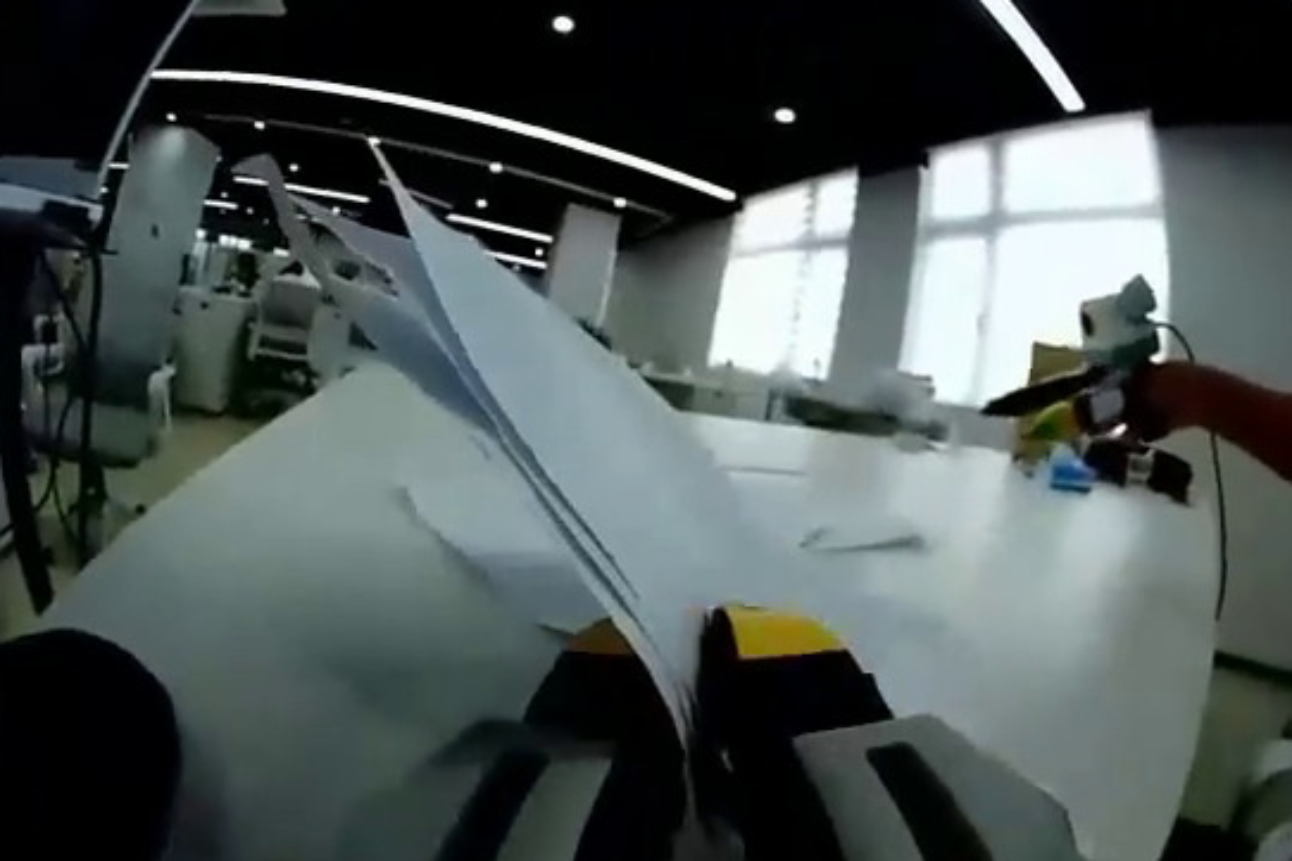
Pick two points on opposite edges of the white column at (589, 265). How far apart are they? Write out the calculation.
Physical size ≈ 77.9 cm
Edges: (551, 257), (612, 270)
Size in pixels = √((612 − 551)² + (270 − 257)²) = 62 px
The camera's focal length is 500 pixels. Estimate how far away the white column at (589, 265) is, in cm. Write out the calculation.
Distance from the camera = focal length × physical size ÷ size in pixels = 500 × 77.9 ÷ 62 = 628.2 cm
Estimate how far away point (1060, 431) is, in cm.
31.2
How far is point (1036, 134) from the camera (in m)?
2.330
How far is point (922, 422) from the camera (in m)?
2.580
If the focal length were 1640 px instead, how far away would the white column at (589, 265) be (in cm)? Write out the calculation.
Distance from the camera = focal length × physical size ÷ size in pixels = 1640 × 77.9 ÷ 62 = 2060.6 cm
